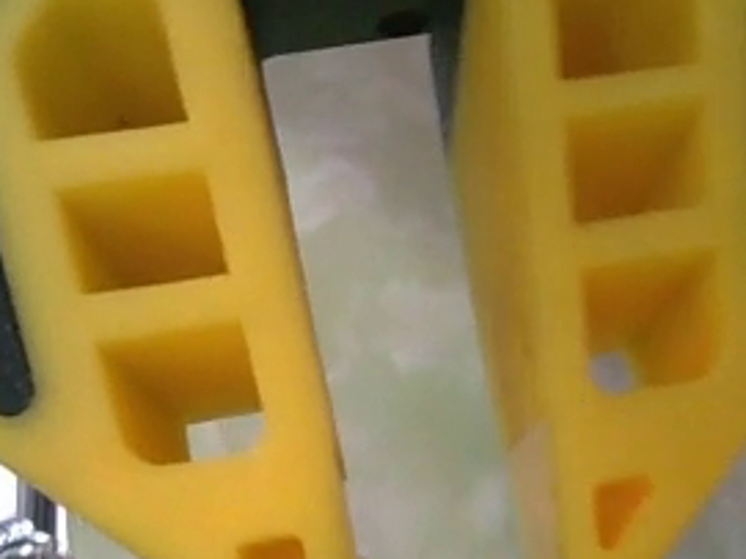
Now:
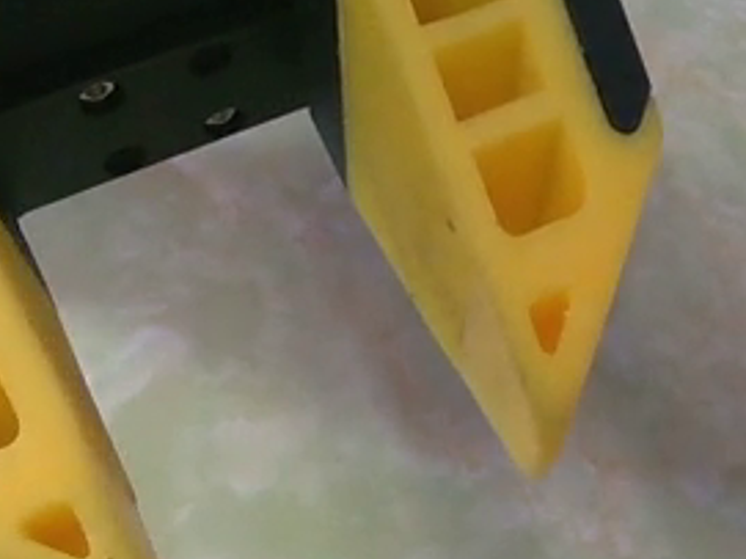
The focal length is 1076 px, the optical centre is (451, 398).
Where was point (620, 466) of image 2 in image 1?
out of view
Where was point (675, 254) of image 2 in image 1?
out of view
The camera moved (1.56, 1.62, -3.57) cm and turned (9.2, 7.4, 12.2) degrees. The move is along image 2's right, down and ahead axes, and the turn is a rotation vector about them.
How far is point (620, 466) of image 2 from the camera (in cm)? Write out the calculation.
Same point in image 1: out of view, so can't triangulate
Estimated depth ≈ 34.1 cm
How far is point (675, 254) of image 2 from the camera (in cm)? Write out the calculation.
Same point in image 1: out of view, so can't triangulate
Estimated depth ≈ 38.9 cm
